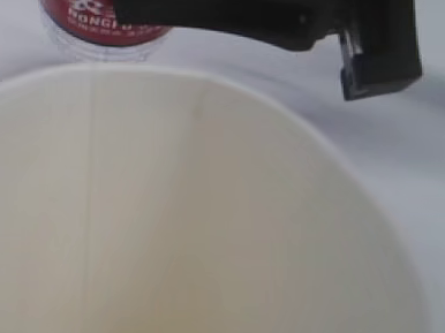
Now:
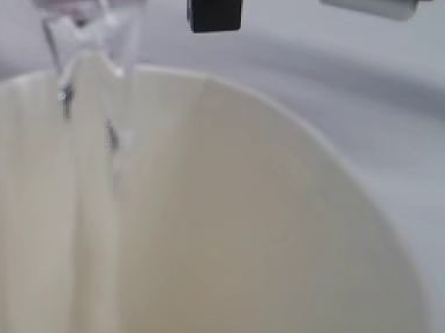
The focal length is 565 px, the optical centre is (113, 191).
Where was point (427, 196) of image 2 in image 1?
out of view
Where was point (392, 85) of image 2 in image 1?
out of view
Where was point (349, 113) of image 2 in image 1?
[431, 123]
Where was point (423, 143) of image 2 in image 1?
out of view
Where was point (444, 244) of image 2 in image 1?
out of view
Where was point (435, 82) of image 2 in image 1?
out of view
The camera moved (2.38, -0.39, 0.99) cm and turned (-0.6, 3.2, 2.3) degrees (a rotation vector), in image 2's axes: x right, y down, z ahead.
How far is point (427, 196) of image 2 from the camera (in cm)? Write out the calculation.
Match in image 1: out of view, so can't triangulate
Depth by eye ≈ 23.6 cm
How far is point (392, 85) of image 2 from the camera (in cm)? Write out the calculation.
Match in image 1: out of view, so can't triangulate
Depth by eye ≈ 32.8 cm
